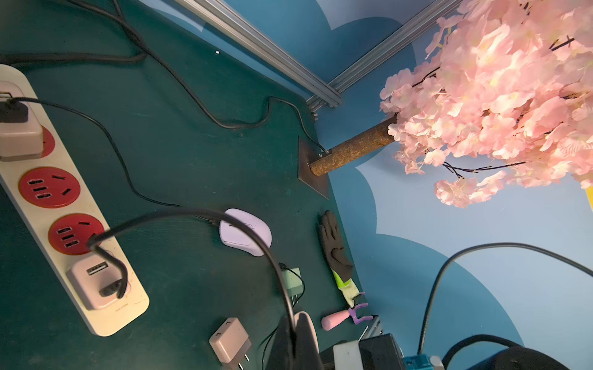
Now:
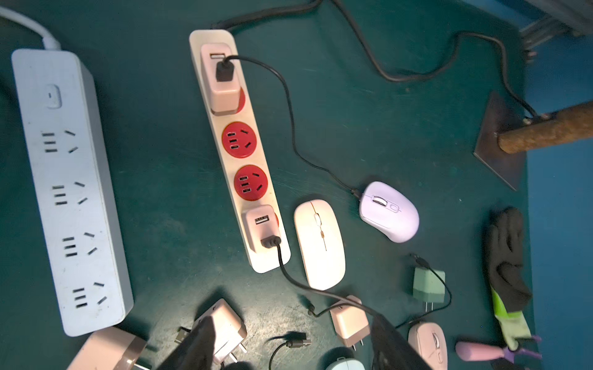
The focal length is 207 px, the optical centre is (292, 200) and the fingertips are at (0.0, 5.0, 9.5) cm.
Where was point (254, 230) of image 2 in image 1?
[87, 284]
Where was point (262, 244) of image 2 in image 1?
[101, 294]
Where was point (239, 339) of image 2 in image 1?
out of view
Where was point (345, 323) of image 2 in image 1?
[225, 348]
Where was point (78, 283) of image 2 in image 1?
out of view
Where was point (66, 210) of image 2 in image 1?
out of view
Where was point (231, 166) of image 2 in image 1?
[41, 219]
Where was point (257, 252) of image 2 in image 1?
[97, 307]
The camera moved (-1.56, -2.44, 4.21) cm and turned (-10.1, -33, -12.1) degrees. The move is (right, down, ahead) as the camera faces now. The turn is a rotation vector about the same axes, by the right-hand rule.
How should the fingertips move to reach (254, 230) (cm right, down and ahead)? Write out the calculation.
Match in image 1: (87, 284)
Lens distortion: small, but non-square pixels can throw off triangulation
Depth ~ 18.0 cm
Right of the camera = (x - centre x) * depth / focal length = (254 - 292) * 18.0 / 207 = -3.3 cm
Down from the camera = (y - centre y) * depth / focal length = (230 - 200) * 18.0 / 207 = 2.6 cm
Offset = (right, down, depth) - fingertips = (-3.3, 2.6, 18.0) - (0.0, 5.0, 9.5) = (-3.3, -2.4, 8.5) cm
Would the fingertips close on that exact spot? no
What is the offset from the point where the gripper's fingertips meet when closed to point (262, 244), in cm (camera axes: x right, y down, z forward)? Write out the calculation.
Match in image 1: (101, 294)
Lens distortion: small, but non-square pixels can throw off triangulation
Depth ~ 18.0 cm
Right of the camera ~ -2.6 cm
Down from the camera ~ 3.5 cm
Offset = (right, down, depth) - fingertips = (-2.6, 3.5, 18.0) - (0.0, 5.0, 9.5) = (-2.6, -1.5, 8.5) cm
Would the fingertips close on that exact spot? no
